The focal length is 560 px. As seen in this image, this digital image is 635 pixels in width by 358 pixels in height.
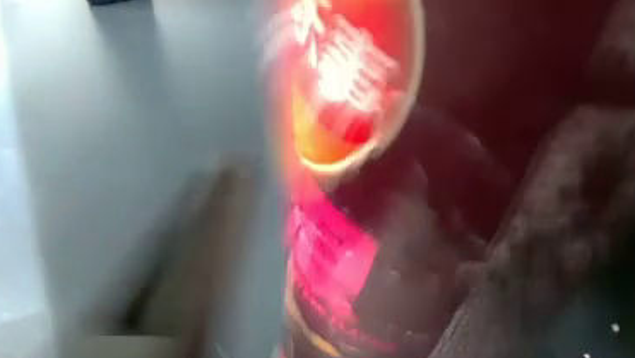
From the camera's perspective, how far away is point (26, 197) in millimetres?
263

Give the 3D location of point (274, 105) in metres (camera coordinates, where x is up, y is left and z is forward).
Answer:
(0.039, 0.022, 0.303)

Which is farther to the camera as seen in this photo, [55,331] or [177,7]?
[177,7]

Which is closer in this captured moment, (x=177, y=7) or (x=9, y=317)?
(x=9, y=317)

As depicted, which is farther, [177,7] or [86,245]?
[177,7]

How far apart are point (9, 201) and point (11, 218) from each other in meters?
0.010

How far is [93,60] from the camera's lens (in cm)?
32.5

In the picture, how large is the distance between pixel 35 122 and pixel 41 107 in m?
0.011

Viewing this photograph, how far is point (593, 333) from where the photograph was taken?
0.172 meters

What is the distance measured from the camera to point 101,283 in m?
0.235

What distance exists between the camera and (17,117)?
29.5cm

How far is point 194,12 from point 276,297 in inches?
7.96

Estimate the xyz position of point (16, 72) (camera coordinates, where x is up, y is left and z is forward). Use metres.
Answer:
(0.057, 0.160, 0.317)

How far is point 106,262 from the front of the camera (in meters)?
0.241

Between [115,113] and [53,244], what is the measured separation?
7.9 centimetres

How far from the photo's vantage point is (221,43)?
1.101 ft

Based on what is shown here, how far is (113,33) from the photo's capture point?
1.119 feet
